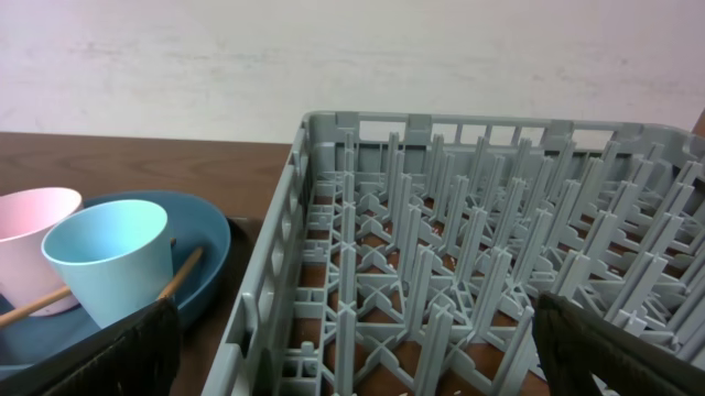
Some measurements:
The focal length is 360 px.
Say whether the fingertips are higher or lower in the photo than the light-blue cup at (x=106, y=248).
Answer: Lower
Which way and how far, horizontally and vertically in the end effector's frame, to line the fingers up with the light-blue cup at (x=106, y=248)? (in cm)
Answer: Left by 19.4 cm, down by 8.3 cm
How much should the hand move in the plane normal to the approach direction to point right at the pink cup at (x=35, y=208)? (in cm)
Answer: Left by 26.1 cm, down by 6.0 cm
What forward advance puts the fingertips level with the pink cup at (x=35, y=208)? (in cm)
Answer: 18.9 cm
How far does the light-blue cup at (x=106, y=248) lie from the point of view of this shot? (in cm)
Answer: 28.2 cm
